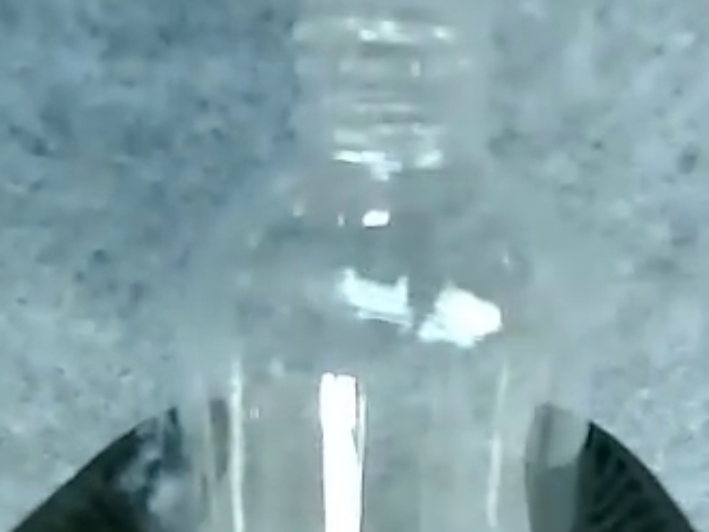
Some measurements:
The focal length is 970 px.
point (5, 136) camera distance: 0.12 m.
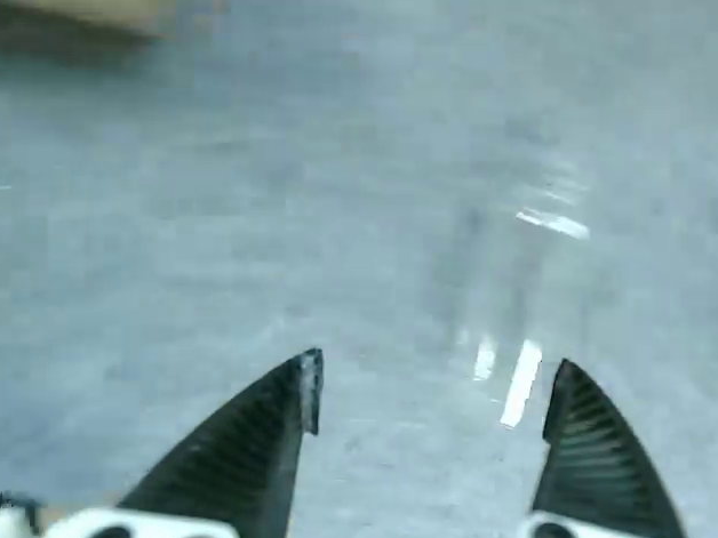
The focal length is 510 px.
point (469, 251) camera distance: 0.22 m.
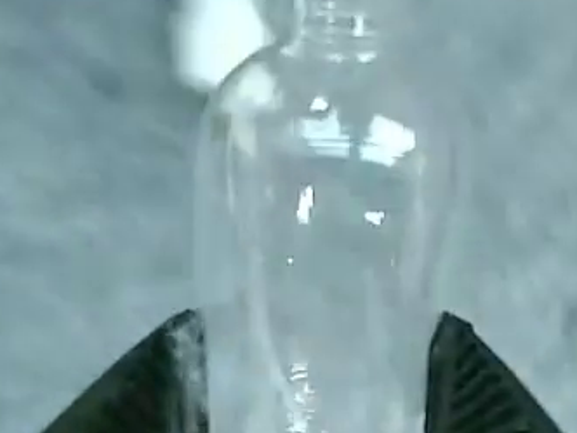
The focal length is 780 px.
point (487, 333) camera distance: 0.24 m.
